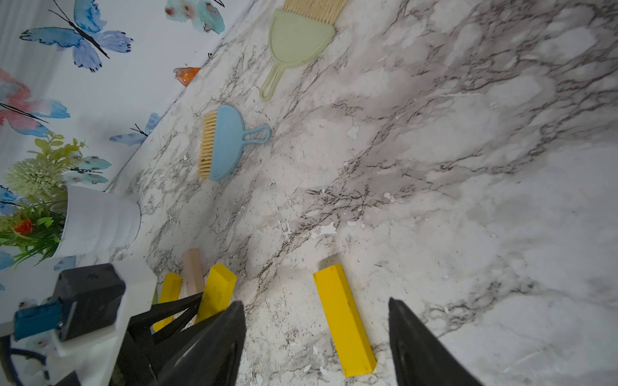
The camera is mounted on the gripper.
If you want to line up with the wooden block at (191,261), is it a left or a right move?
left
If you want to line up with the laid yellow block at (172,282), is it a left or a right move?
left
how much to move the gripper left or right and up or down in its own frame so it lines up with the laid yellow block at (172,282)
left 23 centimeters, down 20 centimeters
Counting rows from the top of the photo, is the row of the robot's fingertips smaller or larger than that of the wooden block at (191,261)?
larger
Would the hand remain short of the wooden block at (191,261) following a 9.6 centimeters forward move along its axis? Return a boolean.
true
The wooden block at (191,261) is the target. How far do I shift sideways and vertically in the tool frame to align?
left 19 centimeters, down 16 centimeters
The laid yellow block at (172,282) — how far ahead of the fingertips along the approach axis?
19 centimeters
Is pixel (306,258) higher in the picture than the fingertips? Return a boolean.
true
